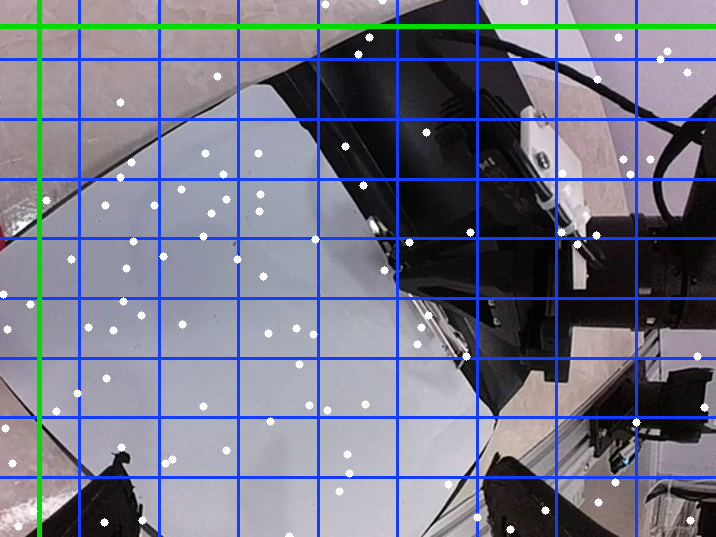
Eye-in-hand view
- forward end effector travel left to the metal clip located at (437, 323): 18.8 centimetres
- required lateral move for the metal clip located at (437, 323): Right
